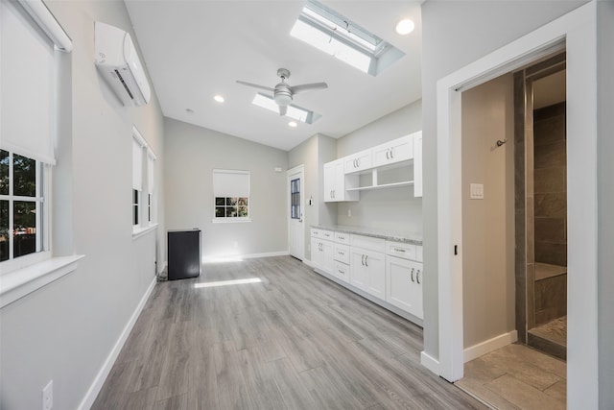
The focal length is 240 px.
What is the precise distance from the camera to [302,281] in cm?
413

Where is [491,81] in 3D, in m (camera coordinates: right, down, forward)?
(1.60, -1.07, 2.12)

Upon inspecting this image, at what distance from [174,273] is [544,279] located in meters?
5.03

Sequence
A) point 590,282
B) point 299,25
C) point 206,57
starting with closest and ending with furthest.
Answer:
1. point 590,282
2. point 299,25
3. point 206,57

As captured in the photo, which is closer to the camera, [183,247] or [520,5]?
[520,5]

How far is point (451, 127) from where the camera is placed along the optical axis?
1737 mm

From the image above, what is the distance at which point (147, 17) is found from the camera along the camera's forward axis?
2576 mm

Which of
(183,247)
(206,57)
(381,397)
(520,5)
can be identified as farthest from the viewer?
(183,247)

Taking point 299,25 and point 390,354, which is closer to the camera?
point 390,354

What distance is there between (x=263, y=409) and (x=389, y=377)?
914mm

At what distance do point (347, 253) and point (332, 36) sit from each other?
9.14ft

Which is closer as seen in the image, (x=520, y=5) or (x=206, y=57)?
(x=520, y=5)

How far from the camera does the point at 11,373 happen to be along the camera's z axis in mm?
939

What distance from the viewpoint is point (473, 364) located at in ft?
6.41

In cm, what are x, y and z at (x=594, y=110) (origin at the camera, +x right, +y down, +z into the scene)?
(126, -41, 107)

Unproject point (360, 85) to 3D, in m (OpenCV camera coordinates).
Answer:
(0.69, -1.55, 3.18)

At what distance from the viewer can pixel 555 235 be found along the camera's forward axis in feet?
9.78

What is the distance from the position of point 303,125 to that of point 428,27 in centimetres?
306

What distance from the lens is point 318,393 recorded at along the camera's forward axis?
1.65 meters

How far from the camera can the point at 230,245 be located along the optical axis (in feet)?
19.5

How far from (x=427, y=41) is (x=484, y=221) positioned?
1.53m

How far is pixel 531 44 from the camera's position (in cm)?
130

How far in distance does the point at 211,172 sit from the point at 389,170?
409 cm
